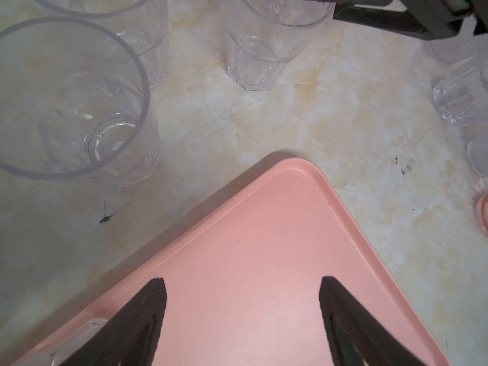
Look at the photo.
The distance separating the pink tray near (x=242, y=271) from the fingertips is ninety-seven millimetres.
